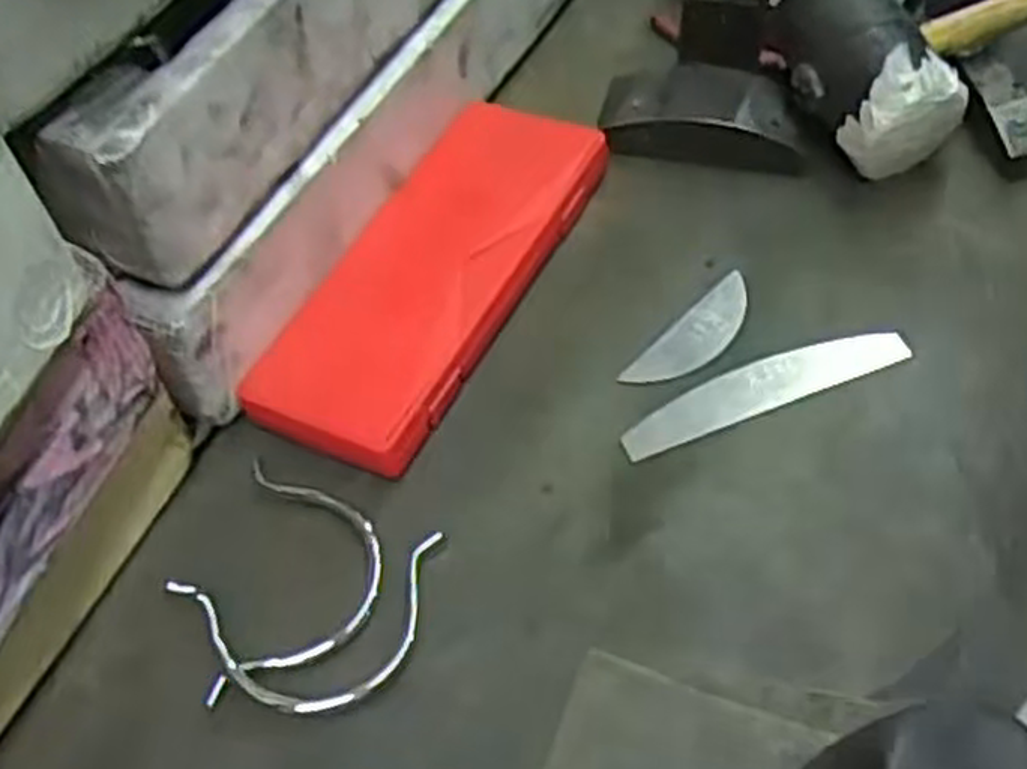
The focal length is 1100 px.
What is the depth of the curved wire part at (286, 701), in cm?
48.6
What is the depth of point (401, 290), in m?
0.590
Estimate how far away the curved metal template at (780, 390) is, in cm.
56.8
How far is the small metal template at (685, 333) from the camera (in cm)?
59.3
